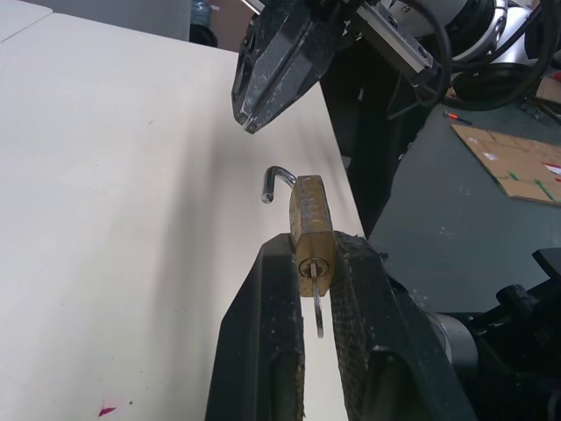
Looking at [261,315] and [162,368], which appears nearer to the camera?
[261,315]

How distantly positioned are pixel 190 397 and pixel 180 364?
0.018m

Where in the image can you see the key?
[317, 317]

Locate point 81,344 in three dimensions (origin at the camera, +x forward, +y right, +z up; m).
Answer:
(0.174, -0.102, -0.068)

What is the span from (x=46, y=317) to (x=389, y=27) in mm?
218

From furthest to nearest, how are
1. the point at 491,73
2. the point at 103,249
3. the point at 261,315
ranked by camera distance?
the point at 491,73 > the point at 103,249 > the point at 261,315

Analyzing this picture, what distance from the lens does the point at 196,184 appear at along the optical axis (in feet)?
0.930

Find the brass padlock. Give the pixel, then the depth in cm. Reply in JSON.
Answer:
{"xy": [310, 230], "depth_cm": 8.6}

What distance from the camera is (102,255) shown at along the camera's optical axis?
21.5 cm

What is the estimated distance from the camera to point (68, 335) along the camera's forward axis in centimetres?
17.6

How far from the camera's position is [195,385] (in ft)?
0.571

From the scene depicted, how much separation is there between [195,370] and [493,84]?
1.001 ft

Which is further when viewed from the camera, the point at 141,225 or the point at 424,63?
the point at 141,225

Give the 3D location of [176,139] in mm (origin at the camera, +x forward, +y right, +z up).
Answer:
(324, -98, 67)

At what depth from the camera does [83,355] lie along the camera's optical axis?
171 millimetres

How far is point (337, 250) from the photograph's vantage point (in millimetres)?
86

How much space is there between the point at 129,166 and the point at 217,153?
0.256ft

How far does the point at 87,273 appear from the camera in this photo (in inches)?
8.00

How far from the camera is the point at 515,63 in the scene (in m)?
0.265
